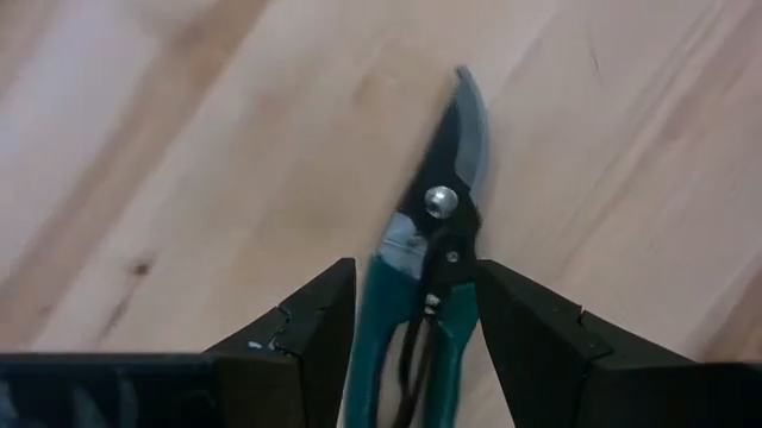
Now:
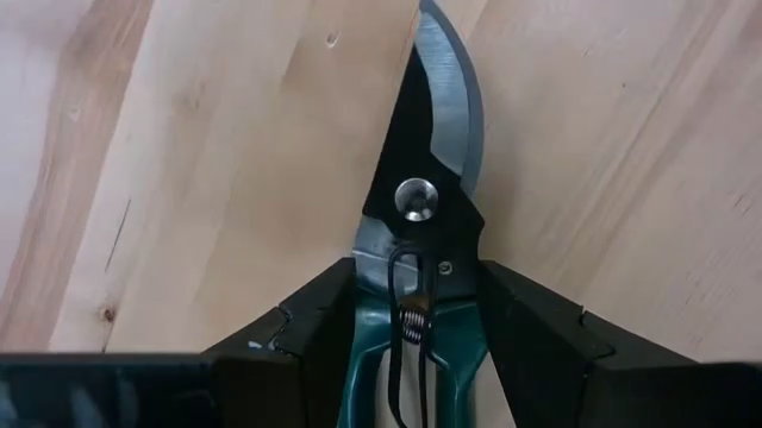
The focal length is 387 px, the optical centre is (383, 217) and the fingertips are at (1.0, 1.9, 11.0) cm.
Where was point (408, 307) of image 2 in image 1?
[426, 290]
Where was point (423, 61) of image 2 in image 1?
[457, 106]
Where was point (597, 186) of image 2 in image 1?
[572, 206]
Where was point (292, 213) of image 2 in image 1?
[329, 206]
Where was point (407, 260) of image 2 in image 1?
[423, 249]
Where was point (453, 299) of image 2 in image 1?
[456, 282]
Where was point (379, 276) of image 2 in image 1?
[399, 261]
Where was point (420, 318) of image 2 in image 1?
[436, 299]
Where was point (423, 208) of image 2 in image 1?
[444, 209]
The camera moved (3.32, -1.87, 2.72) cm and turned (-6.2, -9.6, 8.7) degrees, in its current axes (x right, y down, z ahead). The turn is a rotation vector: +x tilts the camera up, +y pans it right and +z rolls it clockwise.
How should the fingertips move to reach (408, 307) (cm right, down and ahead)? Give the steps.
Match in image 1: (426, 290)
Lens distortion: small
Corrected for the turn = (426, 290) rotated by (6.2, 9.6, -8.7) degrees = (500, 237)
Disparity in x = 500 − 408 = 92 px
Pixels from centre = 500 − 383 = 117 px
Depth = (focal length × move right − pixels from centre × move ahead) / disparity = (387 × 3.32 − 117 × 2.72) / 92 = (1284.84 − 318.24) / 92 = 966.6 / 92 = 10.5 cm
Right of the camera = (x − centre x) × depth / focal length = (408 − 383) × 10.5 / 387 = 0.7 cm
Down from the camera = (y − centre y) × depth / focal length = (307 − 217) × 10.5 / 387 = 2.4 cm
Offset = (right, down, depth) − fingertips = (0.7, 2.4, 10.5) − (1.0, 1.9, 11.0) = (-0.3, 0.5, -0.5) cm
Is that point where the fingertips would close? yes
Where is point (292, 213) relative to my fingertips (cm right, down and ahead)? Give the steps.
Match in image 1: (329, 206)
Lens distortion: small
Corrected for the turn = (329, 206) rotated by (6.2, 9.6, -8.7) degrees = (390, 168)
Disparity in x = 390 − 292 = 98 px
Pixels from centre = 390 − 383 = 7 px
Depth = (focal length × move right − pixels from centre × move ahead) / disparity = (387 × 3.32 − 7 × 2.72) / 98 = (1284.84 − 19.04) / 98 = 1265.8 / 98 = 12.9 cm
Right of the camera = (x − centre x) × depth / focal length = (292 − 383) × 12.9 / 387 = -3.0 cm
Down from the camera = (y − centre y) × depth / focal length = (213 − 217) × 12.9 / 387 = -0.1 cm
Offset = (right, down, depth) − fingertips = (-3.0, -0.1, 12.9) − (1.0, 1.9, 11.0) = (-4.0, -2.0, 1.9) cm
Is that point where the fingertips would close? no
